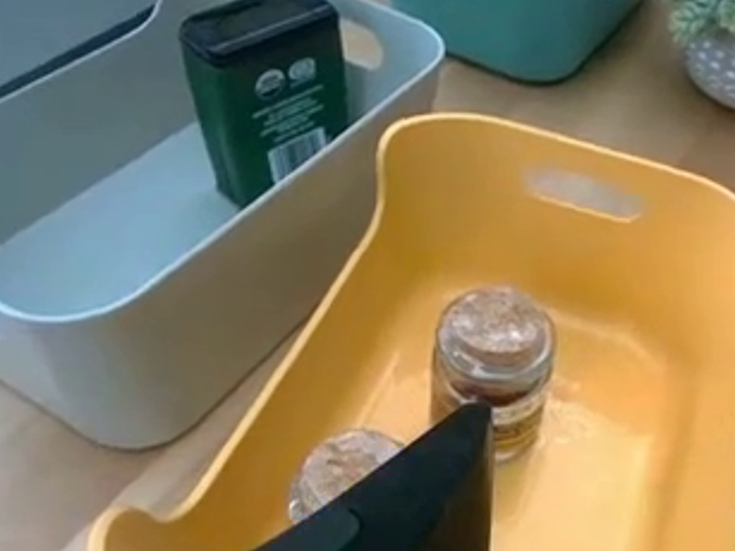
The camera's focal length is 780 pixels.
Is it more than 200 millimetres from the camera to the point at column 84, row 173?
Yes.
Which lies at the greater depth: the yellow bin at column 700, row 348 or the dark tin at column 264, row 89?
It would be the dark tin.
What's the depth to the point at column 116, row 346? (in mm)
I'd say 237 millimetres.
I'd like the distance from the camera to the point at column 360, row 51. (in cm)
The point at column 360, row 51 sits about 36.3 centimetres away.
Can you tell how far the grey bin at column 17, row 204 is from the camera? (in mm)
Roughly 355 millimetres.
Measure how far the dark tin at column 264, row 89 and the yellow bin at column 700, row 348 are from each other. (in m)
Just about 0.199 metres.
